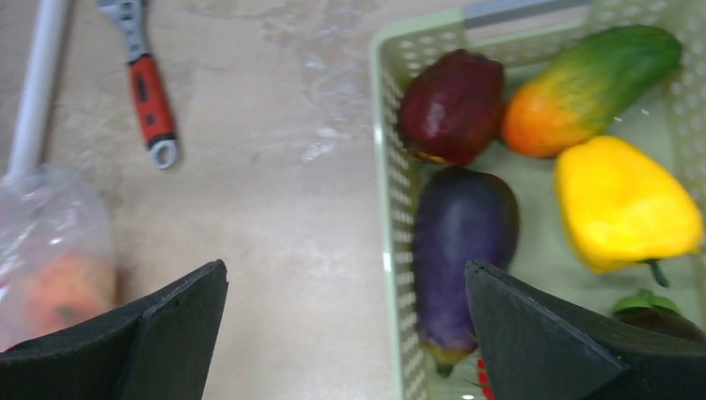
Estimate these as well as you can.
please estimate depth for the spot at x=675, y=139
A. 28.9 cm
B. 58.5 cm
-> A
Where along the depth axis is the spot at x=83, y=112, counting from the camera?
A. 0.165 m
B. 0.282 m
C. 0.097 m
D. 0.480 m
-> D
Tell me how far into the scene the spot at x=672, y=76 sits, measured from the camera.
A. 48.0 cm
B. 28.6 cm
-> B
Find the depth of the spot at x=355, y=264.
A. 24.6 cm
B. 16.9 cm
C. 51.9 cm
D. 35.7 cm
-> D
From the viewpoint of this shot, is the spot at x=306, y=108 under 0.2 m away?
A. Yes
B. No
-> B
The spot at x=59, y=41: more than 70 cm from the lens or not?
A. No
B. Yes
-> A
